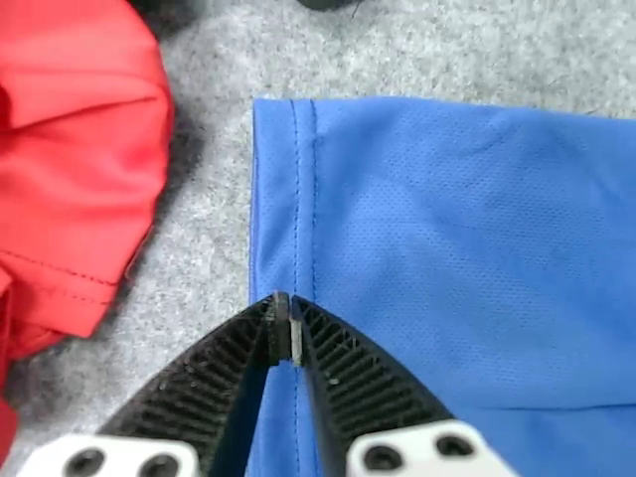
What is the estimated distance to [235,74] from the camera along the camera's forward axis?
14.7 cm

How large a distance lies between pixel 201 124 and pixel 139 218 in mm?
36

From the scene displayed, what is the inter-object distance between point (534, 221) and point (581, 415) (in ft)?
0.218

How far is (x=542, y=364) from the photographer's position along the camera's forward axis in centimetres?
14.6

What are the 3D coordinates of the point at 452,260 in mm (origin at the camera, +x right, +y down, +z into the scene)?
(48, 9, 146)

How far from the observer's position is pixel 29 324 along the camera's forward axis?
0.134 metres

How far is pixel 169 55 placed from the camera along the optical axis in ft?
0.479

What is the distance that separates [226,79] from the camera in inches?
5.77

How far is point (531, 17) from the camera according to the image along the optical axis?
149 mm

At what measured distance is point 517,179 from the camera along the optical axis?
147 millimetres

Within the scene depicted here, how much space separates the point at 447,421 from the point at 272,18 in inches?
5.02

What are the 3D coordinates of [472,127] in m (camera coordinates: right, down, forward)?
(0.053, -0.034, 0.145)

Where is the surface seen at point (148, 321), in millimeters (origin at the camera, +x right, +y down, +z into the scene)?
(-51, 29, 147)

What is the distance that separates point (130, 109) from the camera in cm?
12.1

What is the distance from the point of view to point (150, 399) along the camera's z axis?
0.088 meters

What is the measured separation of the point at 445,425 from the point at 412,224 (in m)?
0.077

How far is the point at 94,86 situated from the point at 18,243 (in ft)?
0.167

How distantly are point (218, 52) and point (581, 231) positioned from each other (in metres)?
0.132
